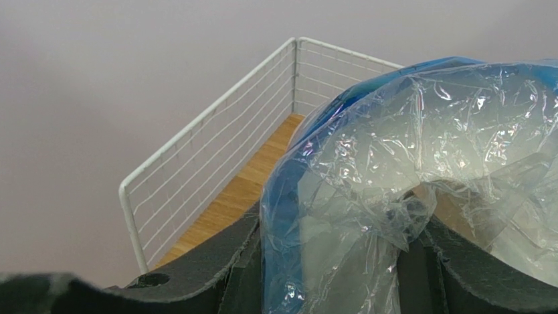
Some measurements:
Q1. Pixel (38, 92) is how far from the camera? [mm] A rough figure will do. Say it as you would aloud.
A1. four hundred twenty-one millimetres

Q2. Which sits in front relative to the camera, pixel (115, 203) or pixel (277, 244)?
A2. pixel (277, 244)

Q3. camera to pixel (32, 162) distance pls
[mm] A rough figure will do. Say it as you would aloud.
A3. four hundred sixty-four millimetres

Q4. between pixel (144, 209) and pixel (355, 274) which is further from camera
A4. pixel (144, 209)

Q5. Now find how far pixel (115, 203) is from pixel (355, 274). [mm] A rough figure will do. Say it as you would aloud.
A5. four hundred fifty-six millimetres

